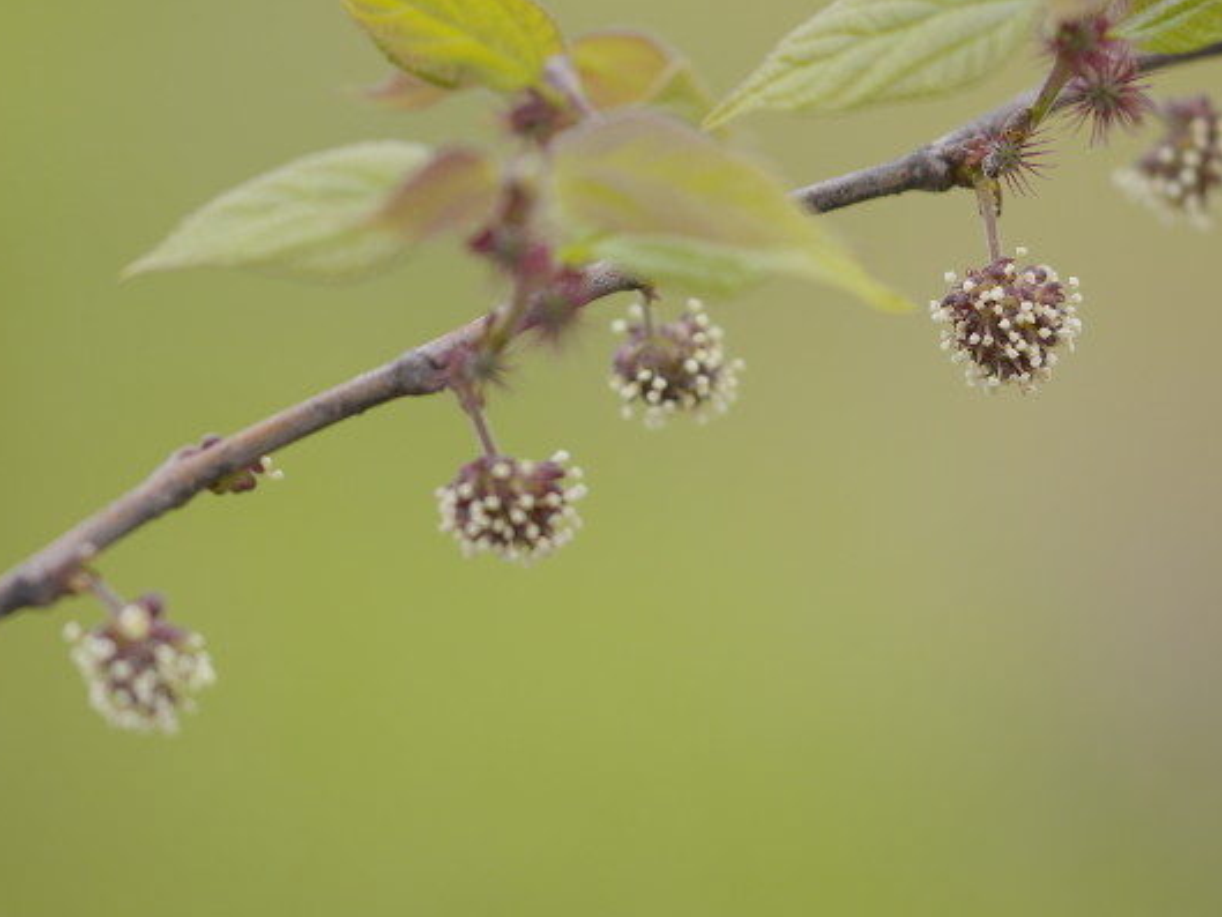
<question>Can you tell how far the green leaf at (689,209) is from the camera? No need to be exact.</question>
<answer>roughly 15 cm</answer>
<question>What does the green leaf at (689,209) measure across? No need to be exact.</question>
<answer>roughly 1 cm</answer>
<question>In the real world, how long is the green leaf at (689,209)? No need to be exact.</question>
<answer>roughly 3 cm</answer>
